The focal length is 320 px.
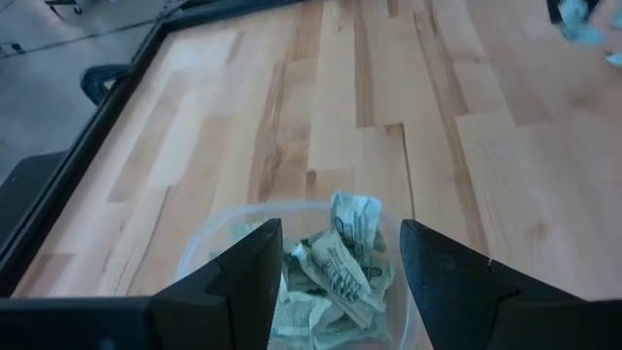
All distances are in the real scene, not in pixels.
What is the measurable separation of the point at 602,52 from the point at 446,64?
0.126 meters

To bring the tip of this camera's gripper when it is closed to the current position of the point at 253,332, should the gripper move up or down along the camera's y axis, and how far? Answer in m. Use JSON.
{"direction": "down", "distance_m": 0.017}

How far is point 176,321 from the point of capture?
4.0 centimetres

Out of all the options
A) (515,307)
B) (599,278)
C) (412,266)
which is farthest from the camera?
(599,278)

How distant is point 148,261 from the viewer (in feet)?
0.884

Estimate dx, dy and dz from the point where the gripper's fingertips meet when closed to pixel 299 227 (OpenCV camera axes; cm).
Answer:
(-2.1, 2.0, 14.2)

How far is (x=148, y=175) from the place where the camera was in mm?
333

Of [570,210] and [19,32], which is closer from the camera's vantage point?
[570,210]

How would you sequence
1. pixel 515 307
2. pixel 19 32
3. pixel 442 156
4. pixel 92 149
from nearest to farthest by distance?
pixel 515 307 < pixel 442 156 < pixel 92 149 < pixel 19 32

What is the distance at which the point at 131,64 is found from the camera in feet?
1.472

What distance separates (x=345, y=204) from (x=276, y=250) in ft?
0.344

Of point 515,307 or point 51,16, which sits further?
point 51,16

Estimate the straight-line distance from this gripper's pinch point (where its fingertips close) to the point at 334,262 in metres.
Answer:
0.077

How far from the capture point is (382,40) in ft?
1.198

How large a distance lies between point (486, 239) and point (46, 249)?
0.393m

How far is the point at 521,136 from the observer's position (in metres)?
0.247

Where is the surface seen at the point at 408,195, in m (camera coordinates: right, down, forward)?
(0.073, 0.014, 0.242)

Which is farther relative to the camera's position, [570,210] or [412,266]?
[570,210]

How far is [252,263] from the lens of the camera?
7.2 centimetres

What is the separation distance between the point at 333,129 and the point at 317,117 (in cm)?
2.7

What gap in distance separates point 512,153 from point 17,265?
1.467ft

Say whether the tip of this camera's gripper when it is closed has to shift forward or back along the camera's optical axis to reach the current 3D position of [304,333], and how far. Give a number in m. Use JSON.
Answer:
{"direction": "forward", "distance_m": 0.049}

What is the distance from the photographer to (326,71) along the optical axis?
35.9 cm

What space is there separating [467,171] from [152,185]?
11.66 inches

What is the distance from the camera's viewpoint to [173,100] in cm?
40.3

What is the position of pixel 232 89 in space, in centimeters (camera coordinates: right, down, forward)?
(-9.9, -10.8, 38.5)

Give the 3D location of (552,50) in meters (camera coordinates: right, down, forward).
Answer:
(0.223, -0.119, 0.290)
